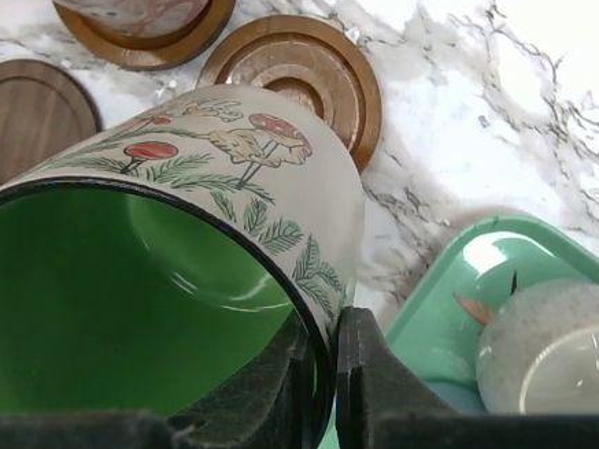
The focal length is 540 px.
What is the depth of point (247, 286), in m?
0.21
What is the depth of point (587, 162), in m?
0.32
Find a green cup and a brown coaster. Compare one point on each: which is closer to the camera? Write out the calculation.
Green cup: at (128, 273), depth ≈ 19.5 cm
Brown coaster: at (299, 58), depth ≈ 30.6 cm
Compare the depths: 19.5 < 30.6
Answer: green cup
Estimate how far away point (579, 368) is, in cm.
32.1
